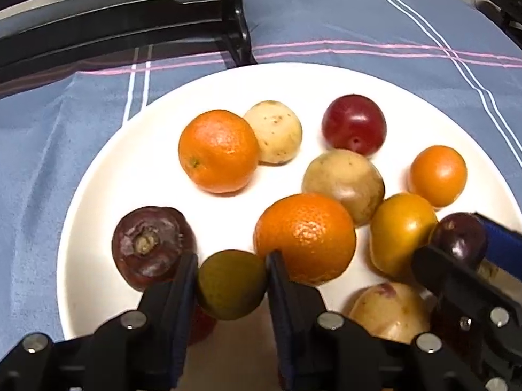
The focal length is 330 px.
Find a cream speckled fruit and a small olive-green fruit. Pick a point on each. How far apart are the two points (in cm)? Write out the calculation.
Cream speckled fruit: at (274, 132), depth ~ 17.9 cm
Small olive-green fruit: at (232, 283), depth ~ 10.2 cm
Offset in the image plane ~ 6.3 cm
Depth offset = 17.9 - 10.2 = 7.7 cm
Total distance = sqrt(offset in the image plane**2 + depth offset**2) = sqrt(6.3**2 + 7.7**2) = 9.9 cm
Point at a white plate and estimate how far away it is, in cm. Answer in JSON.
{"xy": [102, 204], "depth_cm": 16.4}
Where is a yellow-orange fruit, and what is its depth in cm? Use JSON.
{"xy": [402, 231], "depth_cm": 13.5}
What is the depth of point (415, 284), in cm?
13.8
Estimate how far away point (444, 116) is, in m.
0.189
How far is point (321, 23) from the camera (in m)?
0.299
